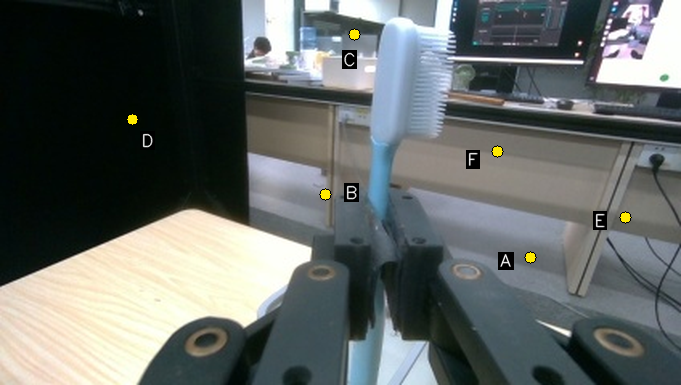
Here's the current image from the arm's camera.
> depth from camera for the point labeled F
roughly 1.4 meters
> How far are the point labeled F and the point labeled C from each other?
roughly 4.0 meters
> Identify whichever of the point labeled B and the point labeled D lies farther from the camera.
the point labeled B
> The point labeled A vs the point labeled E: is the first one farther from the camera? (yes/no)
yes
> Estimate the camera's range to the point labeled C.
roughly 4.8 meters
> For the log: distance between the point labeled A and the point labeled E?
roughly 0.5 meters
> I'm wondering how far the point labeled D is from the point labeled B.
roughly 1.2 meters
